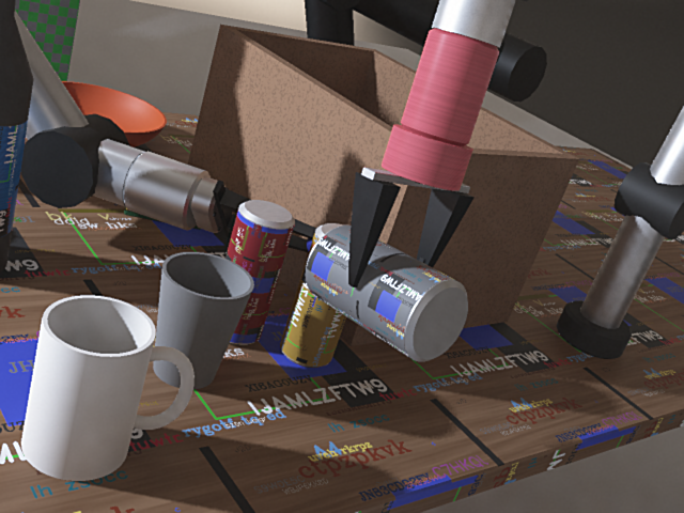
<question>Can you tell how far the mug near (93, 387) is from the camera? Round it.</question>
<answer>53 centimeters</answer>
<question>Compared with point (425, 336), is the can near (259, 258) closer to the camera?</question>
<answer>No</answer>
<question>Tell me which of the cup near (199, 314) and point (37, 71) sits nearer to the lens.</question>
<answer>The cup near (199, 314)</answer>
